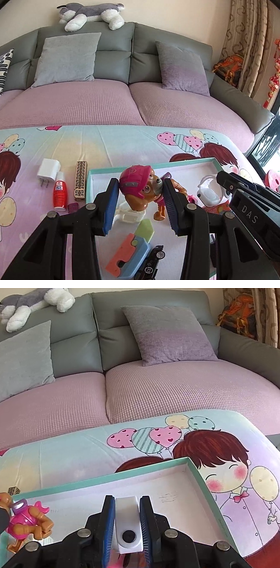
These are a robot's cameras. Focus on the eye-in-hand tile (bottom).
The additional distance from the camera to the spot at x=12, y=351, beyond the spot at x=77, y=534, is 57.9 centimetres.
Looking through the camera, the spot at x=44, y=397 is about 58.3 centimetres away.
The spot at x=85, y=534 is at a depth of 6.9 centimetres.
